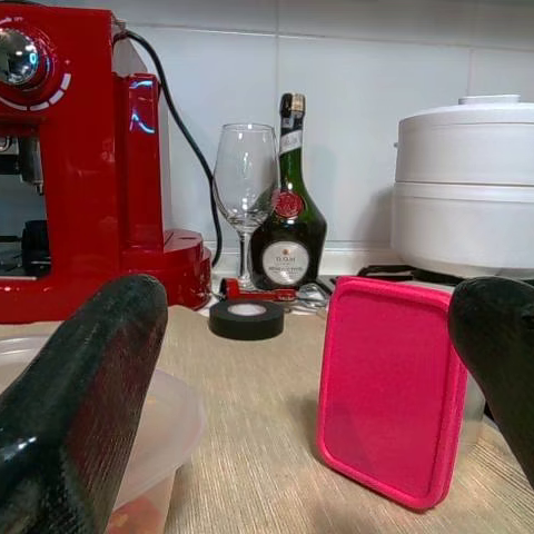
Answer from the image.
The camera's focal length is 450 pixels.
the pink rectangular plastic container at column 394, row 373 length (cm)	9.1
estimated width of the pink rectangular plastic container at column 394, row 373 (cm)	6.5
point-to-point distance the dark bottle at column 287, row 244–the pink rectangular plastic container at column 394, row 373 (cm)	36.4
the pink rectangular plastic container at column 394, row 373 depth value (cm)	18.9
the dark bottle camera range (cm)	54.6
